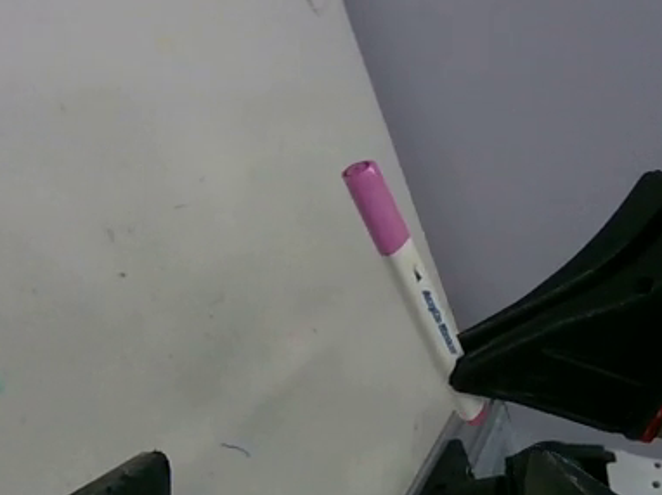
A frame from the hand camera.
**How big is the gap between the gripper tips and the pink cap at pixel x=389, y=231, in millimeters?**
96 millimeters.

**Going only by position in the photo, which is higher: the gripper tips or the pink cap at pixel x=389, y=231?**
The pink cap at pixel x=389, y=231.

